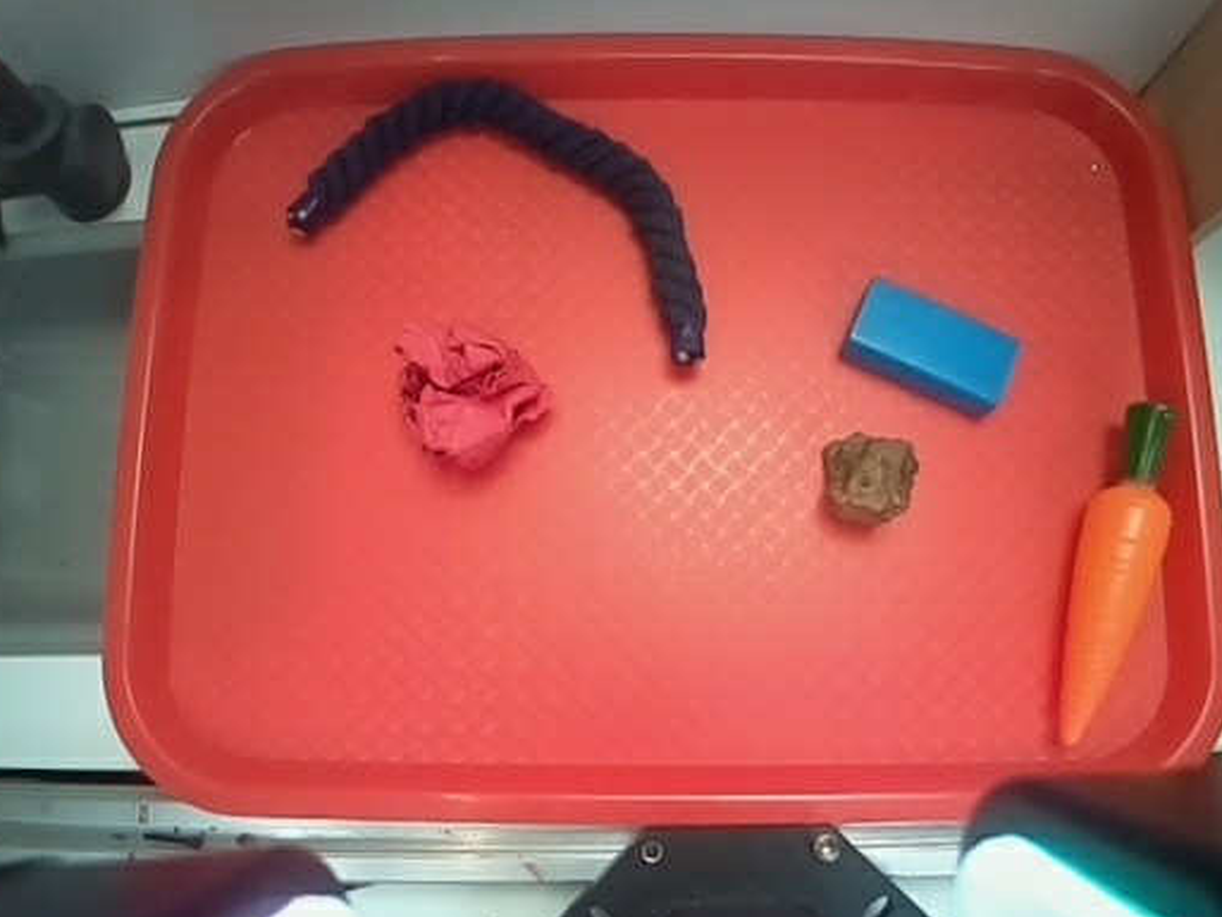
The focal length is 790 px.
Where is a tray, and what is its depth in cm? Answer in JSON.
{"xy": [659, 710], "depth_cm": 28.8}
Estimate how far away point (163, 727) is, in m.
0.273
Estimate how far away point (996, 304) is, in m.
0.308
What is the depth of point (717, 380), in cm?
30.1
